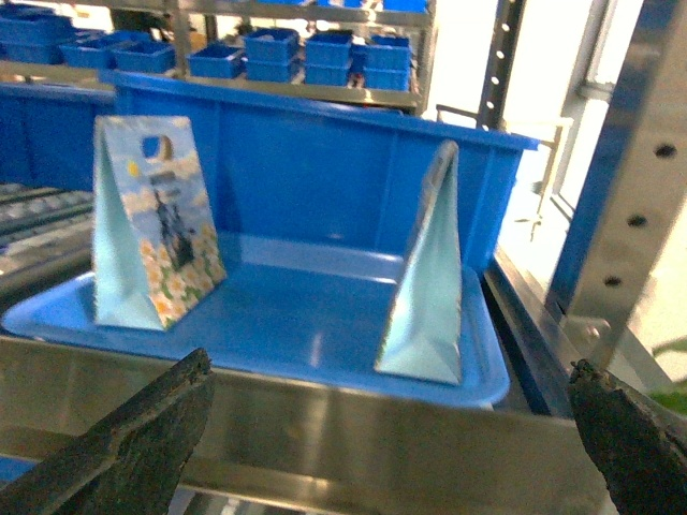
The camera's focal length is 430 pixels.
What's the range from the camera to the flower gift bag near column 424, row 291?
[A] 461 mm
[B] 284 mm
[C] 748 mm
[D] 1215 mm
B
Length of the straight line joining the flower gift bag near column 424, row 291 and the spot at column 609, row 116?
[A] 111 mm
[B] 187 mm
B
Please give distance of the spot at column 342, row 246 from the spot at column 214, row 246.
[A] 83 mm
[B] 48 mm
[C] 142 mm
C
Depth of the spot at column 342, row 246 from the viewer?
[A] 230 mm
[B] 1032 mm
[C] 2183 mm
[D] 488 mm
D
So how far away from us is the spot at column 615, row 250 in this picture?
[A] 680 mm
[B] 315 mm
B
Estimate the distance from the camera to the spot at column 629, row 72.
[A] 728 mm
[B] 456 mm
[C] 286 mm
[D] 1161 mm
C
